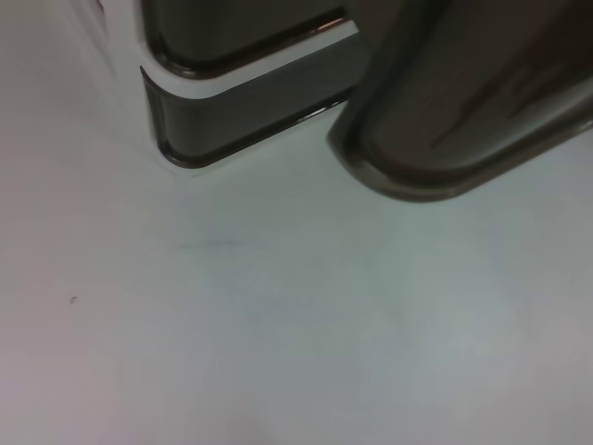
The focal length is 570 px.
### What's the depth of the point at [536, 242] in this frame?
0.315 m.

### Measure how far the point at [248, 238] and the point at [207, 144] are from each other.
0.057 m.

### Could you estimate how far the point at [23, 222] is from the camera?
0.290 m.

